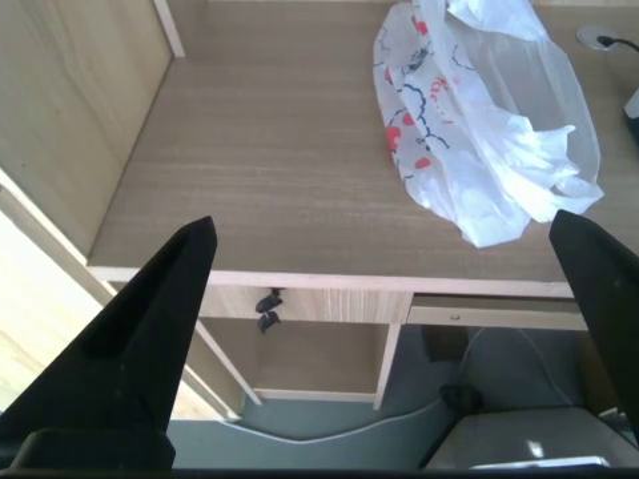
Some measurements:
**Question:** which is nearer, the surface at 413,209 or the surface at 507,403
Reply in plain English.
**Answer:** The surface at 413,209 is nearer.

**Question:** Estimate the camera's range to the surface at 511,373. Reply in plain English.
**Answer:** 102 centimetres.

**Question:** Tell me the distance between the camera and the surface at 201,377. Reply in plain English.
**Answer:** I'd estimate 75 centimetres.

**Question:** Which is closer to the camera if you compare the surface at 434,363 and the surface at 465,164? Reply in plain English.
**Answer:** The surface at 465,164 sits closer.

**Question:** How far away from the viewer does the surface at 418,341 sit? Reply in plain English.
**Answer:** Roughly 107 centimetres from the viewpoint.

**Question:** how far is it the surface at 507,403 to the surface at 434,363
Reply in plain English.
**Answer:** roughly 18 centimetres

